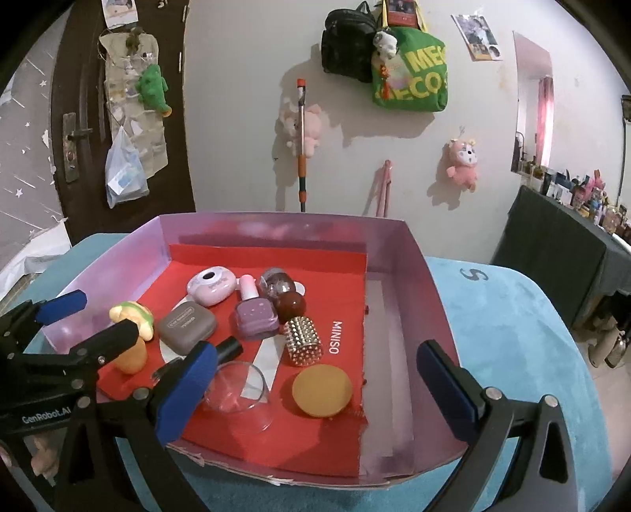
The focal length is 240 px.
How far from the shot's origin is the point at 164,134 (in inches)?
34.42

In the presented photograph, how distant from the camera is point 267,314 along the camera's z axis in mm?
196

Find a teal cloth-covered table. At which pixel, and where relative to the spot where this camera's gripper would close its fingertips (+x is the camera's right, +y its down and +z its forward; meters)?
(513, 335), offset (0.204, 0.028, 0.054)

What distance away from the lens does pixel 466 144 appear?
819mm

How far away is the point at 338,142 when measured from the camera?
99.0 cm

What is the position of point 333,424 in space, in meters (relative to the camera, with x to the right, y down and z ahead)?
(0.011, 0.097, 0.133)

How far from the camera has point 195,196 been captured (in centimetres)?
125.4

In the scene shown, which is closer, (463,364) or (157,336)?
(463,364)

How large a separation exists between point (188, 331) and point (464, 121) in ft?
4.145

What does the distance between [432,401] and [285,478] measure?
9.6cm

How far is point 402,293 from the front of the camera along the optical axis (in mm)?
218

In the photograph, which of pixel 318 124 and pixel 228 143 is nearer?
pixel 318 124

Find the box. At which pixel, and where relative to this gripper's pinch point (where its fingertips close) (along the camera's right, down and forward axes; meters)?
[414, 276], offset (0.080, -0.034, 0.057)

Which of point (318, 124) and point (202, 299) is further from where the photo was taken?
point (318, 124)

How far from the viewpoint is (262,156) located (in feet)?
3.533

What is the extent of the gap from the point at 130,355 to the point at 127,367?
11mm

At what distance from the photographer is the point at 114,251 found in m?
0.203

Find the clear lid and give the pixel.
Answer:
(239, 388)

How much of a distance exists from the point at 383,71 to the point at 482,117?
0.551m

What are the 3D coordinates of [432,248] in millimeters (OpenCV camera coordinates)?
(632, -134, 1207)
